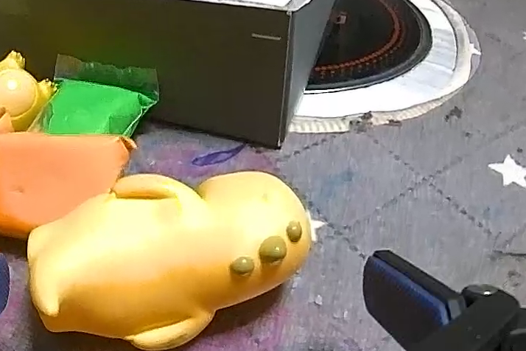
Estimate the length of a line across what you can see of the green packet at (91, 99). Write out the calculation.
True size ≈ 4.7 cm
Endpoints: (54, 94), (150, 109)
Apparent size = √((150 − 54)² + (109 − 94)²) = 97 px
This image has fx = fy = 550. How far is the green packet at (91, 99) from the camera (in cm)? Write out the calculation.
Depth = focal length × true size / apparent size = 550 × 4.7 / 97 = 26.6 cm
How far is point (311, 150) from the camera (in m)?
0.262
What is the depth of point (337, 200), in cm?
23.3
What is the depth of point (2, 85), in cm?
25.3
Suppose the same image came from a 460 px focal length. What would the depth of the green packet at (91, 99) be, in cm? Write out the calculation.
Depth = focal length × true size / apparent size = 460 × 4.7 / 97 = 22.3 cm
